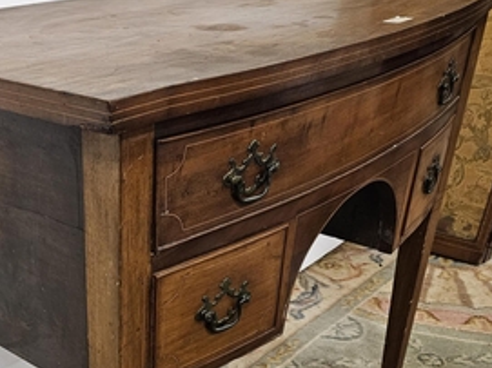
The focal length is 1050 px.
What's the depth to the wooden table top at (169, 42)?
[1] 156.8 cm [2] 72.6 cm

1

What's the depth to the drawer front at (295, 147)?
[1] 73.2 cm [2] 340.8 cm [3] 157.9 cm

3

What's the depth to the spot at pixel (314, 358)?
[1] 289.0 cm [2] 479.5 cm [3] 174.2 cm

1

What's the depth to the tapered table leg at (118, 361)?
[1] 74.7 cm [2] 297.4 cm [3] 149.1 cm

3

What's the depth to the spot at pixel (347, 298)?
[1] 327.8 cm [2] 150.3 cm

1

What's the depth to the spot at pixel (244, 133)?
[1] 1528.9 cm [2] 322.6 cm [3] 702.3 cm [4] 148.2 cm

4

